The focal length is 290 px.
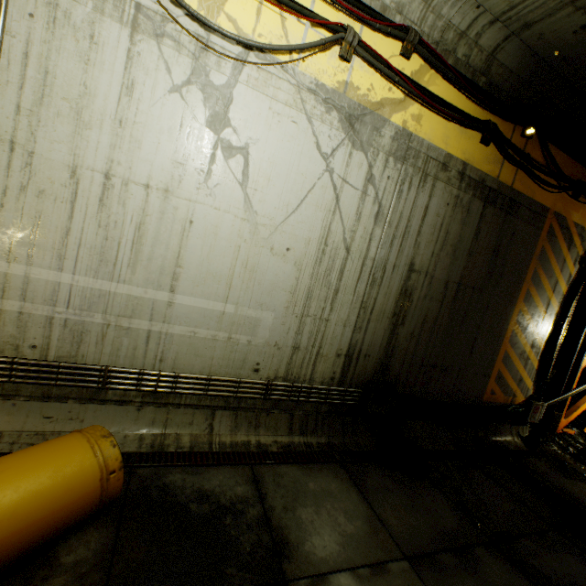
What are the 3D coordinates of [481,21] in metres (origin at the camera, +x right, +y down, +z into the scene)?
(2.86, -4.12, 4.45)

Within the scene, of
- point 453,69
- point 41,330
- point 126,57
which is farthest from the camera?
point 453,69

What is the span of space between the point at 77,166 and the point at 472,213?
6.22m

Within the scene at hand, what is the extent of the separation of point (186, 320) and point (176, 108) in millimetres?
2657

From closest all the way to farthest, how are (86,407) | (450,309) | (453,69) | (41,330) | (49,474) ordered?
(49,474)
(41,330)
(86,407)
(453,69)
(450,309)

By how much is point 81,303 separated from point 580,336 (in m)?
10.9

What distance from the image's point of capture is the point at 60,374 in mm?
3658

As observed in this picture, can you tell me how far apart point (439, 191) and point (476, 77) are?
195cm

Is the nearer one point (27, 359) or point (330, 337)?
point (27, 359)

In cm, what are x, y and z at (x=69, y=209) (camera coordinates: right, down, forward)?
(-257, -96, 337)

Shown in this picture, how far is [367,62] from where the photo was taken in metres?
4.21

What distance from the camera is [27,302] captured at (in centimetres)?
340

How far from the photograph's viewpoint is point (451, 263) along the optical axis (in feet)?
18.2

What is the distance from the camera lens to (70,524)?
2.44 metres

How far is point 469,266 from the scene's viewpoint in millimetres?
5734

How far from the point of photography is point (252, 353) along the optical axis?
450 centimetres

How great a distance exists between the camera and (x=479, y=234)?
5.66 metres

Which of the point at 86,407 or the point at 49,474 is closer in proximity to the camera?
the point at 49,474

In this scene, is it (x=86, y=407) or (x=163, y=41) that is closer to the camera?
(x=163, y=41)

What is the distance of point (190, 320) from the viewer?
409 centimetres

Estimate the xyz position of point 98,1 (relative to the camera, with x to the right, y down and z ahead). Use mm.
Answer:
(-2066, -3097, 3111)

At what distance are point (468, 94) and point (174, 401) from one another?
6.80 m

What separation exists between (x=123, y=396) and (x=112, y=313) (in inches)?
45.6
